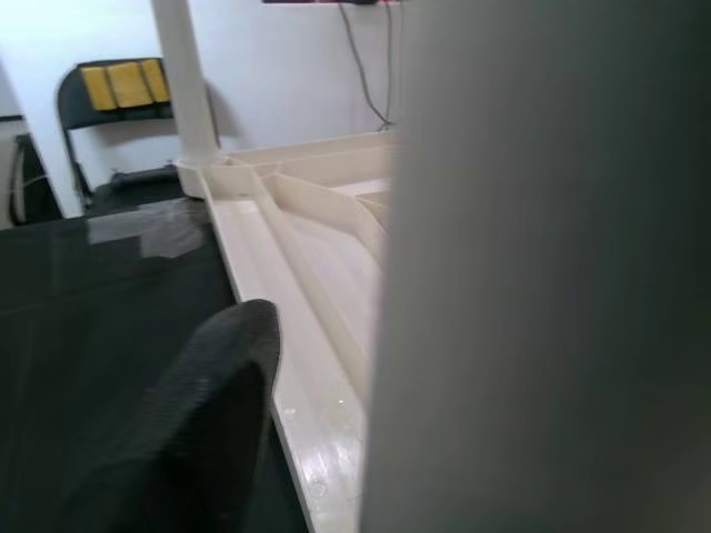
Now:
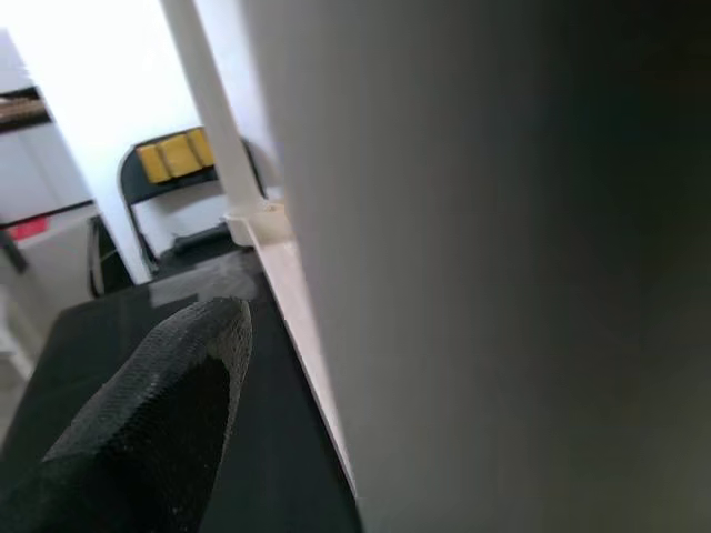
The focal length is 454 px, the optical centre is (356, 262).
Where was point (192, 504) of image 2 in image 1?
on the gripper
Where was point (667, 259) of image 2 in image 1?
out of view
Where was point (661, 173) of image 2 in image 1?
out of view
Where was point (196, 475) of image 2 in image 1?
on the gripper
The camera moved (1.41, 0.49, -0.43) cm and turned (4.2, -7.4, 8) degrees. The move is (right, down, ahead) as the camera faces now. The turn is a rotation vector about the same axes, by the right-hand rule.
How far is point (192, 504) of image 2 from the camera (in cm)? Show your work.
Match in image 1: it moves with the camera, so can't triangulate
Depth ≈ 6.7 cm
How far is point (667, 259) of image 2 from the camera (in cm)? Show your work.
Match in image 1: out of view, so can't triangulate
Depth ≈ 6.0 cm
